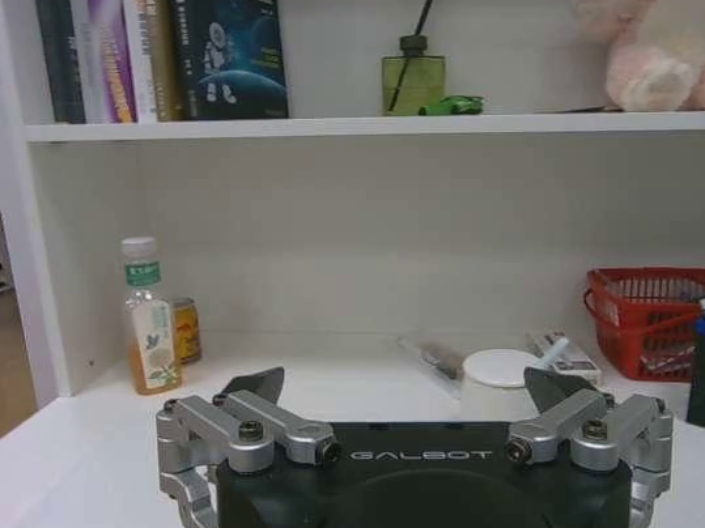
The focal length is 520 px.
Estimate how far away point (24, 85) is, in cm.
59.0
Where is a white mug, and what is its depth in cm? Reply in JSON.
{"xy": [495, 392], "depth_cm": 49.3}
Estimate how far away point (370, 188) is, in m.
0.816
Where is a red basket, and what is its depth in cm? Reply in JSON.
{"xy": [642, 307], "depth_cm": 64.3}
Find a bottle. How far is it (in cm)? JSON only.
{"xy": [151, 349], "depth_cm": 66.0}
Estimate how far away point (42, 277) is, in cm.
57.5
